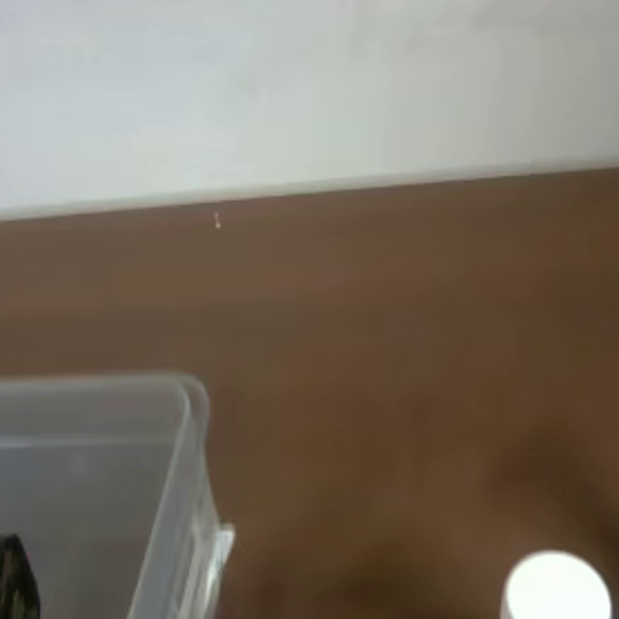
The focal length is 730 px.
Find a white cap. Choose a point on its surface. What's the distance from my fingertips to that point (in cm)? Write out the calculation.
Where the fingertips would meet: at (379, 574), depth ≈ 9.5 cm
White cap: at (557, 597), depth ≈ 19.6 cm
Ahead = object depth - fingertip depth = 19.6 - 9.5 = 10.1 cm
Right of the fingertips ≈ 4.8 cm
Down from the fingertips ≈ 4.4 cm
Straight-line distance = √(ahead² + right² + down²) = √(10.1² + 4.8² + 4.4²) = 12.0 cm
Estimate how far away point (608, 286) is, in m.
0.491
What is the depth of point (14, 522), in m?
0.344
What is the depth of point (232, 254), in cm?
55.7
